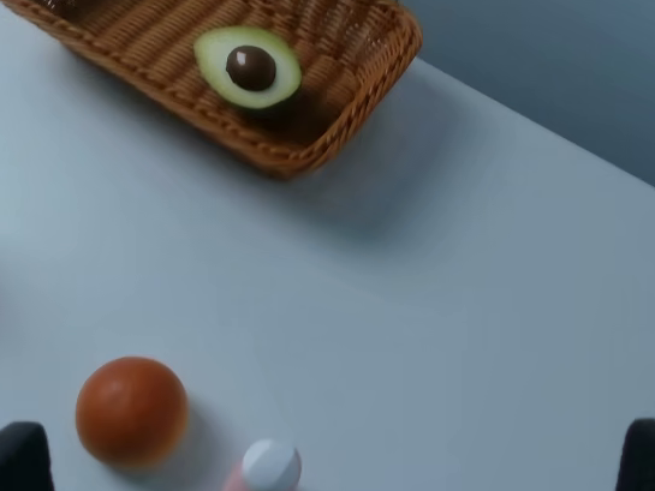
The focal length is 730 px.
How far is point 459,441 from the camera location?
1.597 feet

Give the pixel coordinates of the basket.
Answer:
(344,101)

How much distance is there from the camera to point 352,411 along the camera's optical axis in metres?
0.483

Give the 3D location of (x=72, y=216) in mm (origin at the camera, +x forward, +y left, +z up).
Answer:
(514, 179, 20)

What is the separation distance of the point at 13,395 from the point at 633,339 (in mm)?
431

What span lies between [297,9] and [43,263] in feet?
0.949

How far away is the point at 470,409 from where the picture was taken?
0.498 metres

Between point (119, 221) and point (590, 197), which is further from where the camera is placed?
point (590, 197)

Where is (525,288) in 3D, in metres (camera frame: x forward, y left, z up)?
(0.552, -0.148, -0.032)

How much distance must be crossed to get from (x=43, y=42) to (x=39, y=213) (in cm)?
15.4

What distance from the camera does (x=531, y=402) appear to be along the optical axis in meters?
0.509

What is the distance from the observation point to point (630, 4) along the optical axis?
0.648m

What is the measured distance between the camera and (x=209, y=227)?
1.734ft

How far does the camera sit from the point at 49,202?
0.516 m

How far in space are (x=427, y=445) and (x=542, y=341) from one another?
12.1cm

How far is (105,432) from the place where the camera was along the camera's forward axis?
40.3 cm

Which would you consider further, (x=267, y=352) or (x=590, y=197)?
(x=590, y=197)
